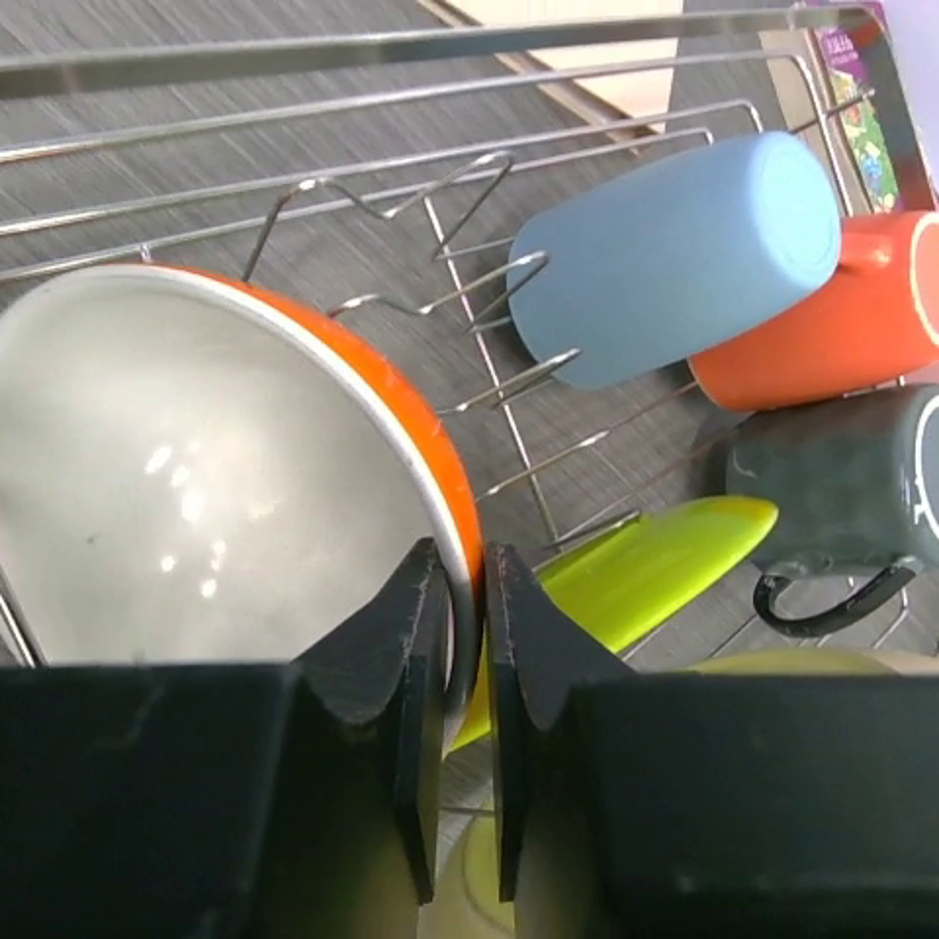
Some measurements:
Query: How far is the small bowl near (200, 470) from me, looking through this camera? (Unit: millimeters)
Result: Roughly 167 millimeters.
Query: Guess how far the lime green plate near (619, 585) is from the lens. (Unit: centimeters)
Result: 18.0 centimeters from the camera.
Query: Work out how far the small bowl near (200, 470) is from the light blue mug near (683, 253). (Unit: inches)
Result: It's about 6.5 inches.
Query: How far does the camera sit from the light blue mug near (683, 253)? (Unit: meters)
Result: Estimated at 0.246 meters.
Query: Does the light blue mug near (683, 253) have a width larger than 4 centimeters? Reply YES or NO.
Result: YES
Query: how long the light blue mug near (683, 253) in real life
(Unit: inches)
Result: Looks like 4.7 inches.
